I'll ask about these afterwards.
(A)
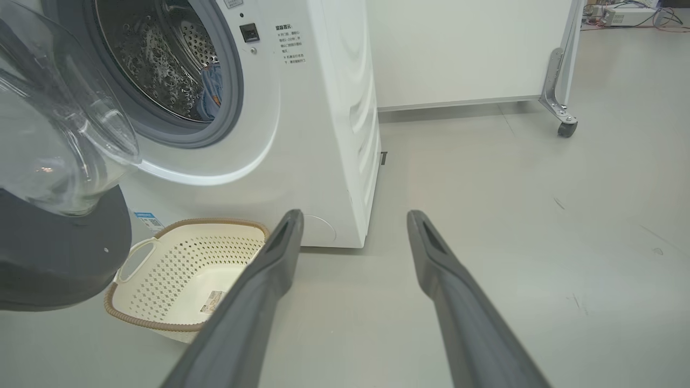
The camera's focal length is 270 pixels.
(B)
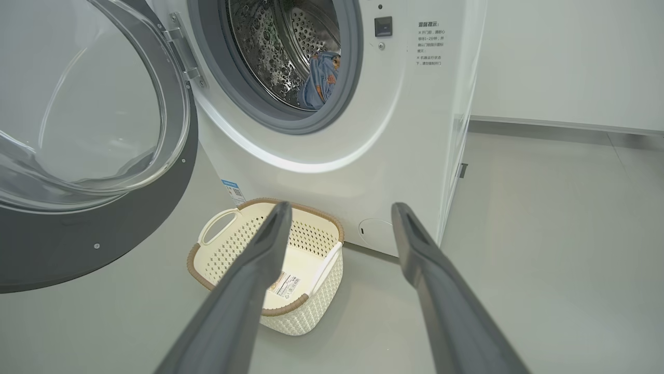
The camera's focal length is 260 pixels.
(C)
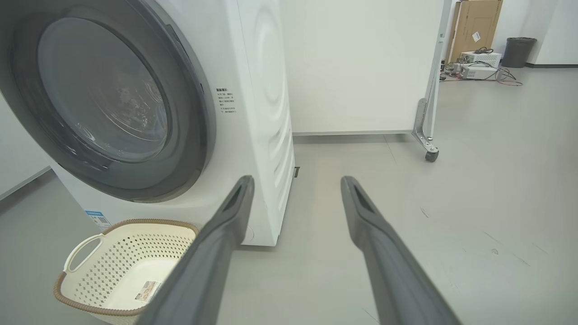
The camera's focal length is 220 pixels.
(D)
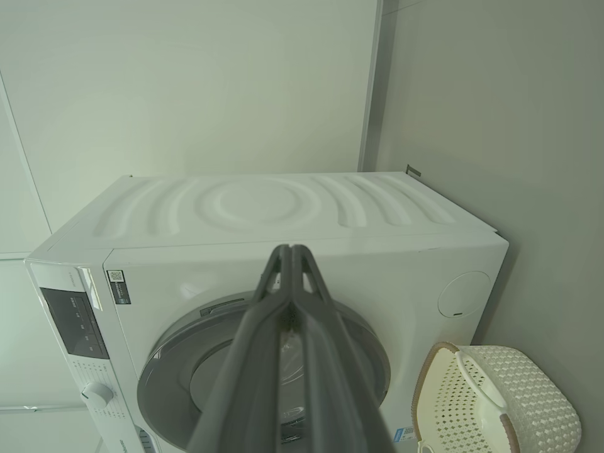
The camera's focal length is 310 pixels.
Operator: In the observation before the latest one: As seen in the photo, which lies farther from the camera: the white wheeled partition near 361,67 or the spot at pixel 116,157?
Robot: The white wheeled partition near 361,67.
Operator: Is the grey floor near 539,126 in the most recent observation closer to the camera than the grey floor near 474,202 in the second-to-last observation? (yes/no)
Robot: Yes.
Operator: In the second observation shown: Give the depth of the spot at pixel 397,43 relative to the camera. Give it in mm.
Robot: About 319 mm.
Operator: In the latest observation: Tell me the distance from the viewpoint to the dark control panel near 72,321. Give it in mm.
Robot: About 471 mm.
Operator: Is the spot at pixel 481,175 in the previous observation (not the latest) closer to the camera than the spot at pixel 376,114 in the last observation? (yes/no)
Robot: Yes.
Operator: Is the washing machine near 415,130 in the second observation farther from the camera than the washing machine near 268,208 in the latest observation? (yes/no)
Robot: No.
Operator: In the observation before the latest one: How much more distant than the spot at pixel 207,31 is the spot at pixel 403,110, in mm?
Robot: About 665 mm.
